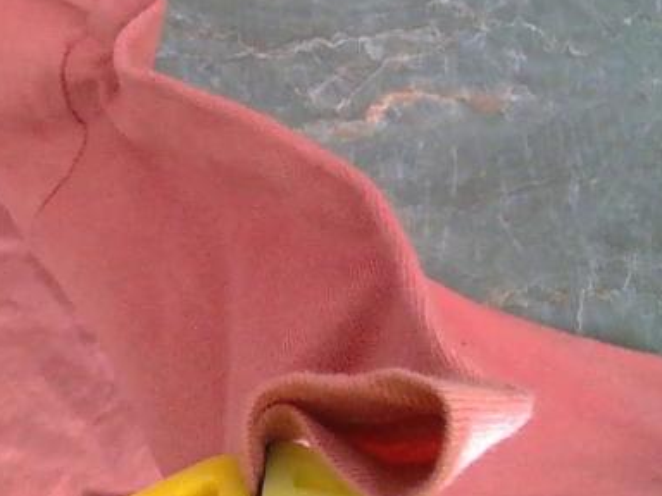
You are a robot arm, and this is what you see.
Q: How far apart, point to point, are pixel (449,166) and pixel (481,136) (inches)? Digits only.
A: 1.0
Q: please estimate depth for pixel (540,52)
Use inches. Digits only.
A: 13.9
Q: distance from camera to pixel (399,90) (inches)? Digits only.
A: 12.4
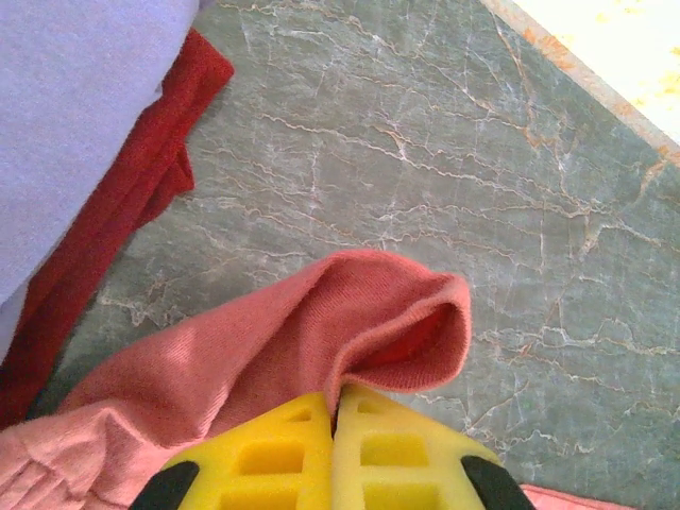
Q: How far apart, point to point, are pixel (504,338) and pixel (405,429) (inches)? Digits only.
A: 6.8
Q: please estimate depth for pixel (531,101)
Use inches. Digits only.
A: 9.3
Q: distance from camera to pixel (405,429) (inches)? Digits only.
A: 2.8
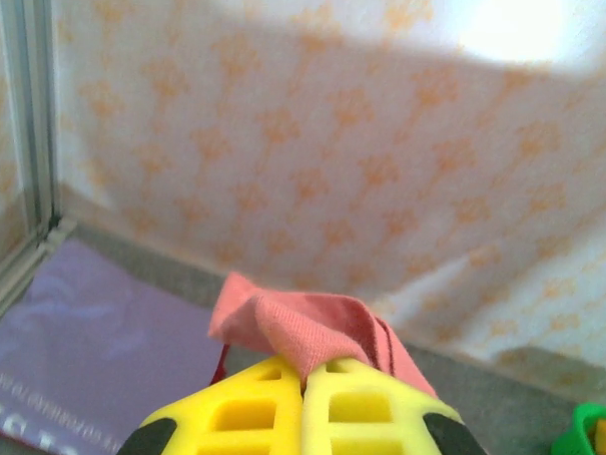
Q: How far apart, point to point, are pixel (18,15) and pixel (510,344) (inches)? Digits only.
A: 34.1
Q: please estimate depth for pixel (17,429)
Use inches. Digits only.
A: 14.8
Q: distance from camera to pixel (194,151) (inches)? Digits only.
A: 20.8
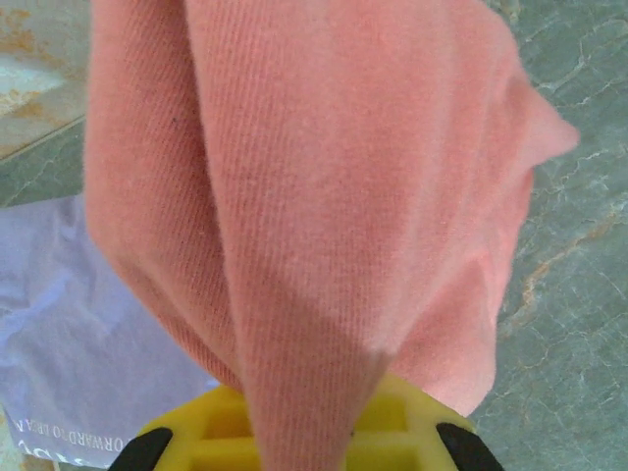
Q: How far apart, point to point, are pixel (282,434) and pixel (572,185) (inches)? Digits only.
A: 11.1
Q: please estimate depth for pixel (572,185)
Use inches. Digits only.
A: 10.3
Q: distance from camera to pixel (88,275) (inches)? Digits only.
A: 11.8
